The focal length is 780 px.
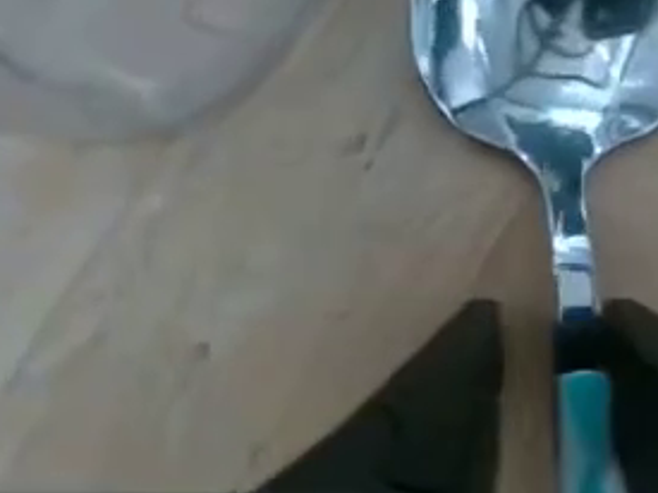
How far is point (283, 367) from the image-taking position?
104 millimetres

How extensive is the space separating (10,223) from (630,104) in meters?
0.08

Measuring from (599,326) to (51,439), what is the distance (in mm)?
71

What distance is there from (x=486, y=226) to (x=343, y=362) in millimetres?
26

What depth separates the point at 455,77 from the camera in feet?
0.31

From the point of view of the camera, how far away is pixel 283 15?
101 millimetres

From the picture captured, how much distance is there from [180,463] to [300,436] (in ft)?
0.05

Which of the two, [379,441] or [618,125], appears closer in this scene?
[379,441]

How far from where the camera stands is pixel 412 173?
0.10 meters

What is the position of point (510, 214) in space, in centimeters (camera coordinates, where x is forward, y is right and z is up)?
(9.8, 2.4, 0.4)

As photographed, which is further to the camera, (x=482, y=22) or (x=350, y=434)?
(x=482, y=22)

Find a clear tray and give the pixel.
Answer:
(61,15)

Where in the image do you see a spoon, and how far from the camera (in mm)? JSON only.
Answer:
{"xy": [556, 15], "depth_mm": 93}

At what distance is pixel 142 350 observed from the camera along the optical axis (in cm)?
10.5

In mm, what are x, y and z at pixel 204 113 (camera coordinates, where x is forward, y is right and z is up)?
(103, -15, 17)

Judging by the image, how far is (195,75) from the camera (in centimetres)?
10.3

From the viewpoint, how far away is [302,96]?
101 millimetres

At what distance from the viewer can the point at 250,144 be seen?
0.336 feet
